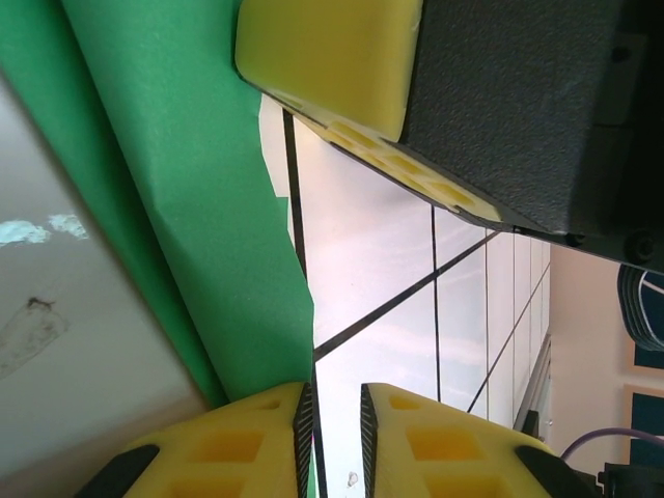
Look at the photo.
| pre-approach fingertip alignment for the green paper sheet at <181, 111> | Left: 2.7 centimetres, up: 6.3 centimetres. |
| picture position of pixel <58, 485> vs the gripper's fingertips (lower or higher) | Lower. |
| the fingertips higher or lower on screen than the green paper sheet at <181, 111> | Lower. |
